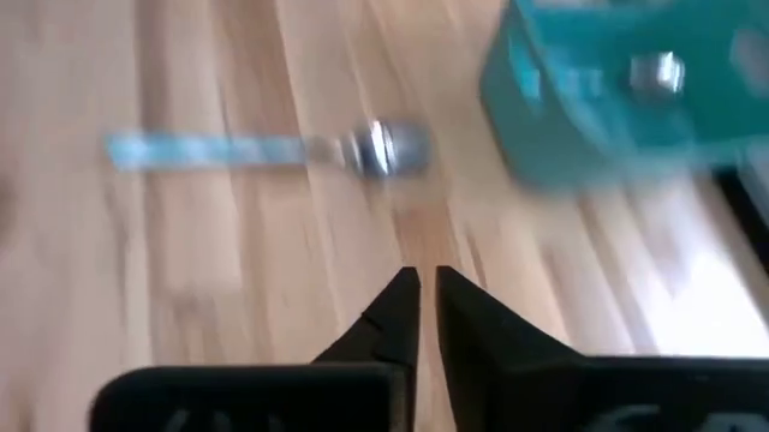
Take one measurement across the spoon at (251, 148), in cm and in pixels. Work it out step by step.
Actual size ≈ 18.1 cm
Edge pixels: (107, 148), (428, 148)
Apparent size = 428 − 107 = 321 px
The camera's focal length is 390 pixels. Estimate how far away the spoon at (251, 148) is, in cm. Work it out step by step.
Distance = focal length × actual size ÷ apparent size = 390 × 18.1 ÷ 321 = 22.0 cm
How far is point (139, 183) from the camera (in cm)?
20.9
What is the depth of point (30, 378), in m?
0.169
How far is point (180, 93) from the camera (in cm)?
23.4
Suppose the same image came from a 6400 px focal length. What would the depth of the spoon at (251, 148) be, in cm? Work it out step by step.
Distance = focal length × actual size ÷ apparent size = 6400 × 18.1 ÷ 321 = 360.9 cm
